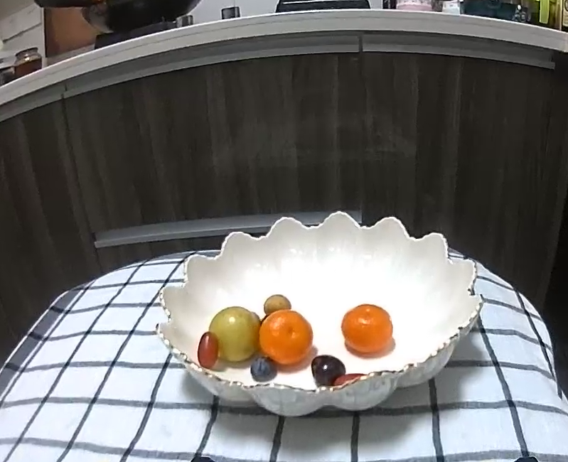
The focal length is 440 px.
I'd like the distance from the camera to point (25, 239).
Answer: 0.947 m
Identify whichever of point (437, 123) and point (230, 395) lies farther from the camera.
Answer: point (437, 123)
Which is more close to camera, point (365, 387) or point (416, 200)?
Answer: point (365, 387)
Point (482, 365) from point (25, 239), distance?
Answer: 1.019 m
